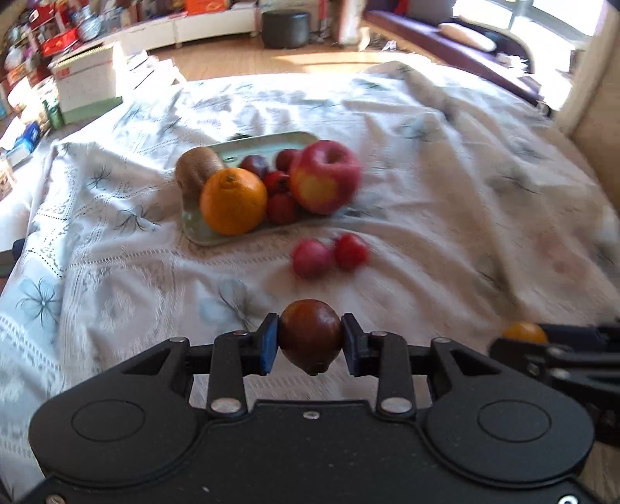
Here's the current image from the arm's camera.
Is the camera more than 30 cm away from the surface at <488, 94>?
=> Yes.
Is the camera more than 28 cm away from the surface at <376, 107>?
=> Yes.
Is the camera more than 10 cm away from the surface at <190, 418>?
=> No.
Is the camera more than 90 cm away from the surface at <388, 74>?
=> No.
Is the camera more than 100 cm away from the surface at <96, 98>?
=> No.
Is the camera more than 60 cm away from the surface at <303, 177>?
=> No.
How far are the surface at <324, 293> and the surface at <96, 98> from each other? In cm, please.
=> 86.7 cm.
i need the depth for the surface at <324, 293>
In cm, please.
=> 26.3 cm.
